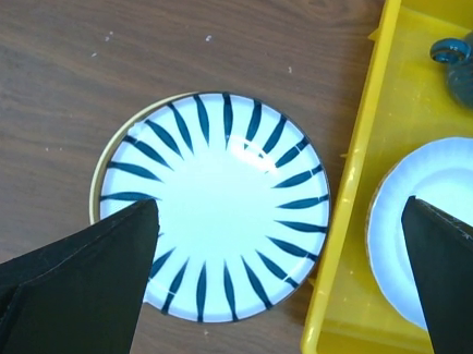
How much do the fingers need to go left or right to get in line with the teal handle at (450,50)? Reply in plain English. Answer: I'd say 15.9cm to the right.
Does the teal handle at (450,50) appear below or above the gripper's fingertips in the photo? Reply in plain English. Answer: In the photo, the teal handle at (450,50) is above the gripper's fingertips.
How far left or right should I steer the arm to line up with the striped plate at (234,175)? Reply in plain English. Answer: Roughly 4.3cm to the left.
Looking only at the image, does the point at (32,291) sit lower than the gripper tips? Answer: Yes.
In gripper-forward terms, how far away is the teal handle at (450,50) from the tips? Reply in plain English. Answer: Approx. 25.2cm.
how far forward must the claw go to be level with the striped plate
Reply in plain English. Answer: The striped plate is 15.4cm ahead.
